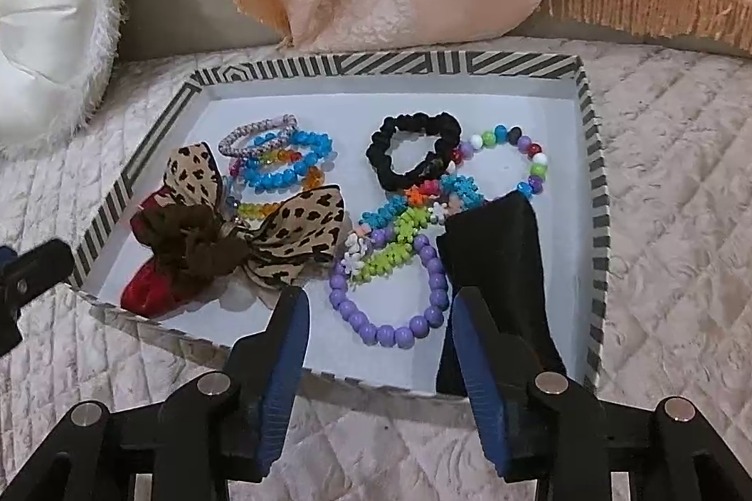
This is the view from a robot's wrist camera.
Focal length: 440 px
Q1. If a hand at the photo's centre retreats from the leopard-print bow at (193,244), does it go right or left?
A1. right

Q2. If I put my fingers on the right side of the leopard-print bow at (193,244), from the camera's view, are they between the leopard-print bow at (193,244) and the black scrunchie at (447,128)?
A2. yes

